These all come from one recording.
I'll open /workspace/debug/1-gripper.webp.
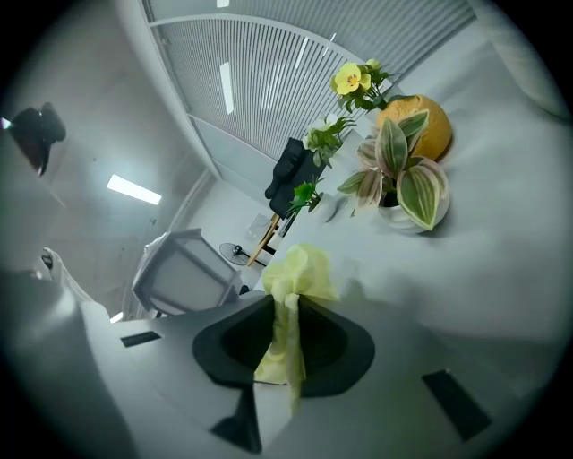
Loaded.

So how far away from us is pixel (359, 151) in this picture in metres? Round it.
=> 0.10 m.
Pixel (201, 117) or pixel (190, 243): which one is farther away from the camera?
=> Pixel (201, 117).
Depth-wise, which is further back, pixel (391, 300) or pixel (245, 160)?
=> Pixel (245, 160).
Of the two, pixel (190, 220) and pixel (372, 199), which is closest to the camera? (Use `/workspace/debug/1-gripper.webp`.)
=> Pixel (372, 199).
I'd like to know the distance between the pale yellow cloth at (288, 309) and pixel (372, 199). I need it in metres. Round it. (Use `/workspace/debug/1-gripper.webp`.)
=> 0.10 m.
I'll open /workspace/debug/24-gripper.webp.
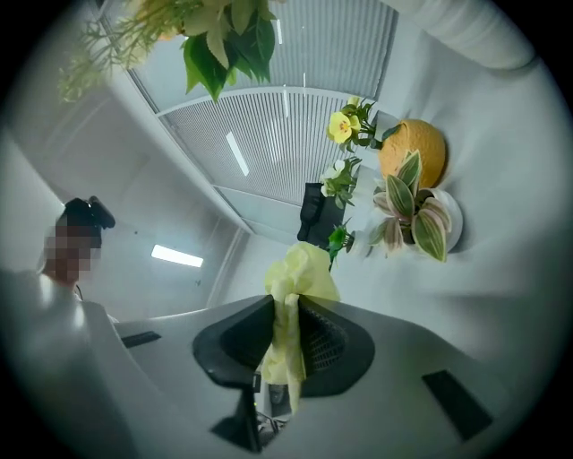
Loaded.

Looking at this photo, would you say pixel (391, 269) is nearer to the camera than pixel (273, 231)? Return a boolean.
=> True
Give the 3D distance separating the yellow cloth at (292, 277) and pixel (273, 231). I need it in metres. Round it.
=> 2.84 m.
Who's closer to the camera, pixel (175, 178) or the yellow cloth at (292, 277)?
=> The yellow cloth at (292, 277).
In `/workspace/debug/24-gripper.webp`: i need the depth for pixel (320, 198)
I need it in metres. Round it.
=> 1.00 m.
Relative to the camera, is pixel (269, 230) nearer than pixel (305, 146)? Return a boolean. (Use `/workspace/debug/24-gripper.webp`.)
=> False
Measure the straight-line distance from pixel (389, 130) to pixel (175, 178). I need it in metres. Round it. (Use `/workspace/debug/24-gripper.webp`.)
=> 2.81 m.
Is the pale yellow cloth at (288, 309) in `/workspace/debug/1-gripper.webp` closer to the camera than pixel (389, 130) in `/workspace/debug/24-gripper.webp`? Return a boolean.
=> True
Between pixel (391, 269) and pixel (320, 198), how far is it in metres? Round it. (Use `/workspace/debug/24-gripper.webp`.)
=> 0.89 m.
